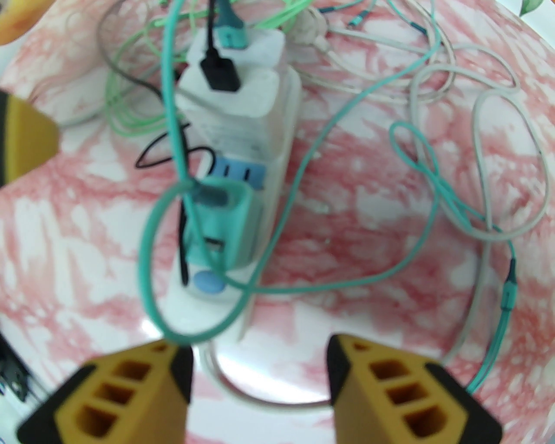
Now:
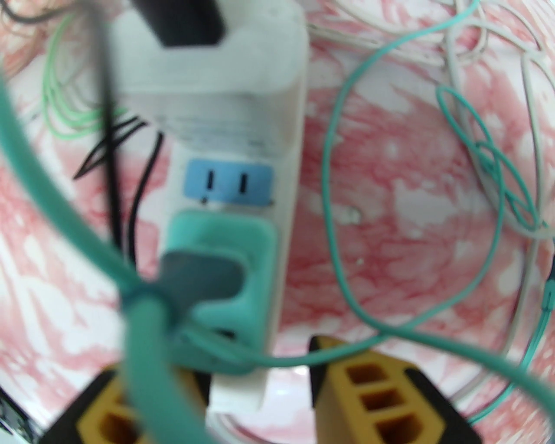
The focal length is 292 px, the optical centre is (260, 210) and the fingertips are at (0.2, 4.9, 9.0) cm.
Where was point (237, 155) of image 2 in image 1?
[244, 156]
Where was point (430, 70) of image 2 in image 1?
[397, 108]
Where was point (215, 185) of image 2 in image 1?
[229, 174]
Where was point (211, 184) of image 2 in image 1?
[227, 173]
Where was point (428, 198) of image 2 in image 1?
[383, 201]
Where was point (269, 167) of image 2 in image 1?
[264, 166]
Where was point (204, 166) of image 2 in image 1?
[224, 162]
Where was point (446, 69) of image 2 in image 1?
[408, 107]
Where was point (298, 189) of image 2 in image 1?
[283, 184]
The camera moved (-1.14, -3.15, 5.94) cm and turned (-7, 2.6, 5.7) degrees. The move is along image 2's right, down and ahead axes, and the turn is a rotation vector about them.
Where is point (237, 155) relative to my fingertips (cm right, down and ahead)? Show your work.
In image 1: (244, 156)
Lens distortion: small
Corrected for the turn = (244, 156) rotated by (7, -2.6, -5.7) degrees = (223, 120)
Disparity in y = 120 - 155 = -35 px
Pixels from centre = 120 - 210 = -90 px
Depth = (focal length * move down - pixels from centre * move ahead) / disparity = (292 * (-3.15) - (-90) * 5.94) / (-35) = (-919.8 - (-534.6)) / (-35) = -385.2 / (-35) = 11.0 cm
Right of the camera = (x - centre x) * depth / focal length = (237 - 260) * 11.0 / 292 = -0.9 cm
Down from the camera = (y - centre y) * depth / focal length = (155 - 210) * 11.0 / 292 = -2.1 cm
From the fingertips = (right, down, depth) - fingertips = (-0.9, -2.1, 11.0) - (0.2, 4.9, 9.0) = (-1.1, -7.0, 2.0) cm
Would closing now pinch that exact spot? no
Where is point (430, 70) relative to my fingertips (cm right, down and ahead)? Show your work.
In image 1: (397, 108)
Lens distortion: too large to triangulate
Depth ~ 13.1 cm
Right of the camera ~ 10.0 cm
Down from the camera ~ -8.3 cm
From the fingertips = (right, down, depth) - fingertips = (10.0, -8.3, 13.1) - (0.2, 4.9, 9.0) = (9.8, -13.2, 4.1) cm
Would closing now pinch that exact spot? no
